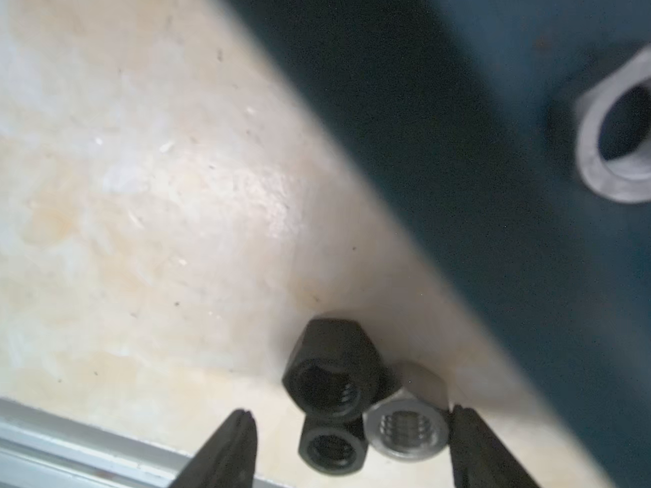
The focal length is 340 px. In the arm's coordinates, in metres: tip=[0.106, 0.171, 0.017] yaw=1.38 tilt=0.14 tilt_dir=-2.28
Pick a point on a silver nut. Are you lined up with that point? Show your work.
Silver nut: pixel (405, 422)
Spot straight below the gripper: (356, 413)
Gap right in the image ≈ 0.014 m
Gap up in the image ≈ -0.006 m
Image right, in the arm's axes = (cos(yaw), sin(yaw)) = (cos(1.38), sin(1.38)) = (0.190, 0.982)
Image up, in the arm's axes = (-sin(yaw), cos(yaw)) = (-0.982, 0.190)
Move = gap right × image right + gap up × image up = 0.014 × (0.190, 0.982) + (-0.006) × (-0.982, 0.190) = (0.009, 0.013) m
New position = tip + move = (0.106, 0.171) + (0.009, 0.013) = (0.115, 0.184) m
Distance to move = √(0.009² + 0.013²) = 0.016 m
Lined up (within 0.02 m)? 0.016 < 0.02, so yes
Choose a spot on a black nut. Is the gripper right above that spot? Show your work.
Black nut: pixel (331, 374)
Spot straight below the gripper: (356, 413)
Gap right in the image ≈ -0.008 m
Gap up in the image ≈ 0.008 m
Image right, in the arm's axes = (cos(yaw), sin(yaw)) = (cos(1.38), sin(1.38)) = (0.190, 0.982)
Image up, in the arm's axes = (-sin(yaw), cos(yaw)) = (-0.982, 0.190)
Move = gap right × image right + gap up × image up = -0.008 × (0.190, 0.982) + 0.008 × (-0.982, 0.190) = (-0.009, -0.006) m
New position = tip + move = (0.106, 0.171) + (-0.009, -0.006) = (0.097, 0.165) m
Distance to move = √((-0.009)² + (-0.006)²) = 0.011 m
Lined up (within 0.02 m)? 0.011 < 0.02, so yes
